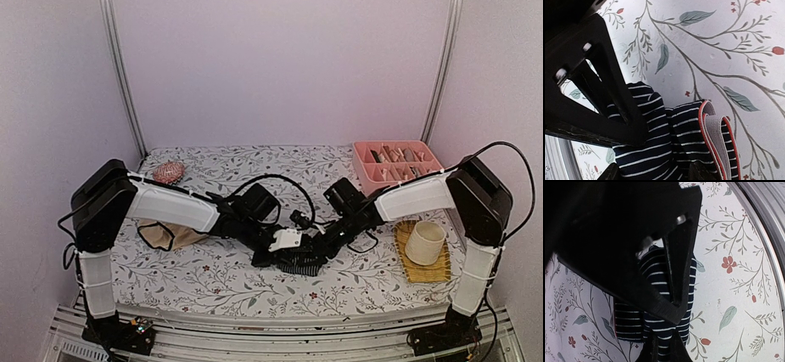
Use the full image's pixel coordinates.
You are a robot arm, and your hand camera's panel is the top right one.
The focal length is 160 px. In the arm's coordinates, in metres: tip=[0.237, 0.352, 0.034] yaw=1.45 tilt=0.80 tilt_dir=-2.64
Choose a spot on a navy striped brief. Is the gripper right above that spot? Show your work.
Navy striped brief: pixel (658, 163)
Spot straight below the gripper: (655, 169)
Offset right in the picture ≈ 0.005 m
Offset up in the picture ≈ 0.006 m
Picture right, in the arm's axes = (cos(yaw), sin(yaw)) = (cos(1.45), sin(1.45)) = (0.121, 0.993)
Picture up, in the arm's axes = (-sin(yaw), cos(yaw)) = (-0.993, 0.121)
Move = offset right · picture right + offset up · picture up = 0.005 · (0.121, 0.993) + 0.006 · (-0.993, 0.121) = (-0.005, 0.006) m
Target = tip + move = (0.237, 0.352) + (-0.005, 0.006) = (0.232, 0.358) m
Length of the move = √((-0.005)² + 0.006²) = 0.008 m
Lined up (within 0.02 m)? 0.008 < 0.02, so yes
